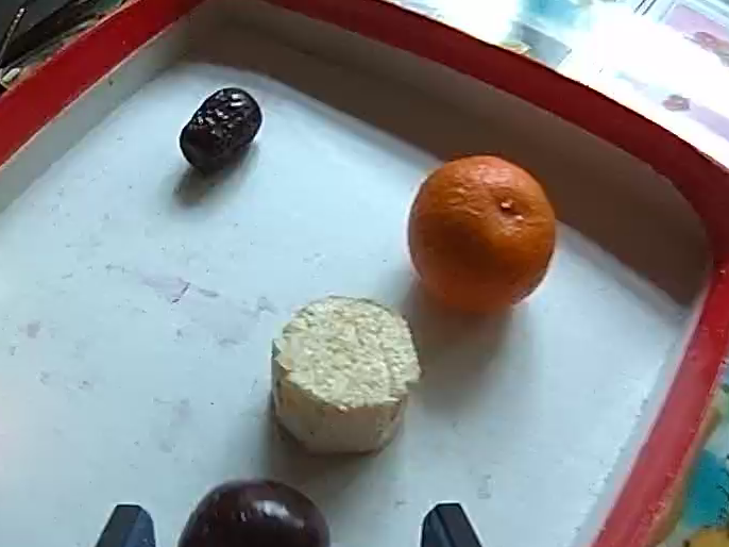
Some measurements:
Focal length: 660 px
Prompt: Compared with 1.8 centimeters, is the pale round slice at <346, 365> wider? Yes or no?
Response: Yes

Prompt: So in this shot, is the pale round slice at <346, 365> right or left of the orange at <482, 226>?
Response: left

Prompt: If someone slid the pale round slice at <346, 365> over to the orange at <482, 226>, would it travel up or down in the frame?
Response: up

